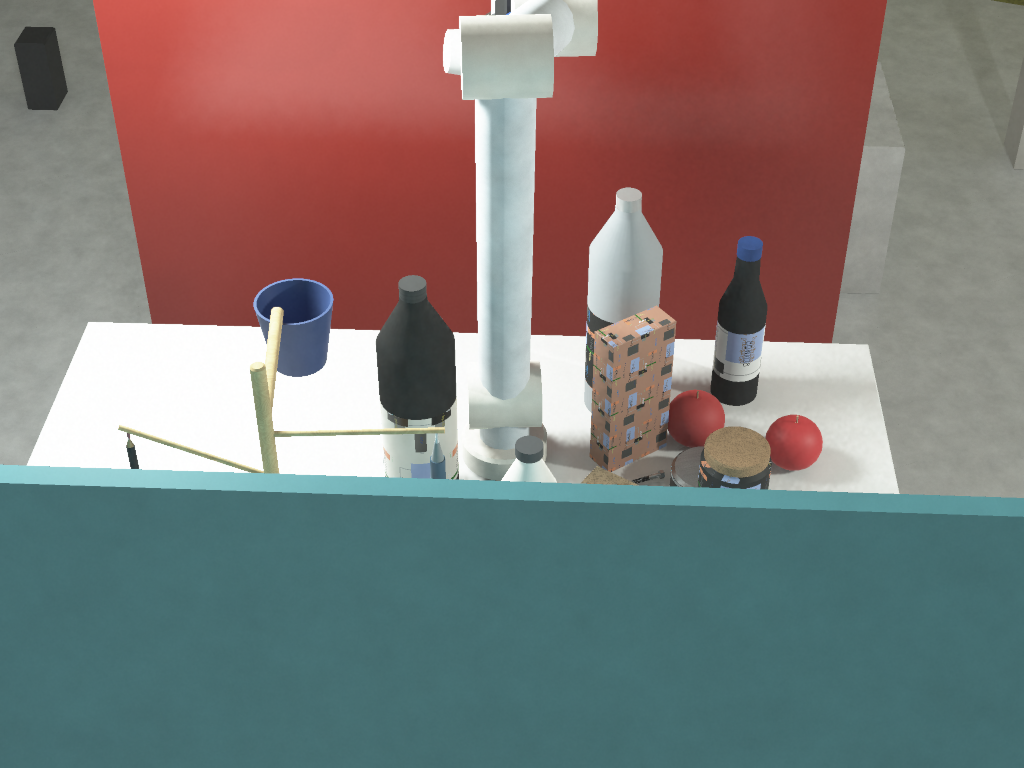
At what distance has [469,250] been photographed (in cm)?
239.4

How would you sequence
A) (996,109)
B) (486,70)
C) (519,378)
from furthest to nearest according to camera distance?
(996,109)
(519,378)
(486,70)

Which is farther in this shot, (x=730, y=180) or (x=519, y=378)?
(x=730, y=180)

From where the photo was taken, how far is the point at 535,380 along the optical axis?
1.841 m

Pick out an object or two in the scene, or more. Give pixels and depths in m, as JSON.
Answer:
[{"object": "cup", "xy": [301, 337], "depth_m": 1.670}]

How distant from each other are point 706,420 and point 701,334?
588 millimetres

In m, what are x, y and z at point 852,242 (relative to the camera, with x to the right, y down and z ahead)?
(0.773, -0.321, 3.550)

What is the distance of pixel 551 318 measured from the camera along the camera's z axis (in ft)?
8.096

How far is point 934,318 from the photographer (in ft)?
11.704

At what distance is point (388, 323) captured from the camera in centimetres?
171.1

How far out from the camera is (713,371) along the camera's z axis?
78.91 inches

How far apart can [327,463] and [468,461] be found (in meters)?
0.175

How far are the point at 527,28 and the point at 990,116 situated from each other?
10.229 ft

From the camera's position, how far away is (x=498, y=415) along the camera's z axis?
1.843m

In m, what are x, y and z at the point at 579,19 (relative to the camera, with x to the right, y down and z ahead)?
(0.070, -0.380, 1.629)

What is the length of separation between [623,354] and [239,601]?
696mm

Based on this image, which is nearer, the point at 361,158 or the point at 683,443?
the point at 683,443

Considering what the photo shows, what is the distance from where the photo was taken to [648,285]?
1860 millimetres
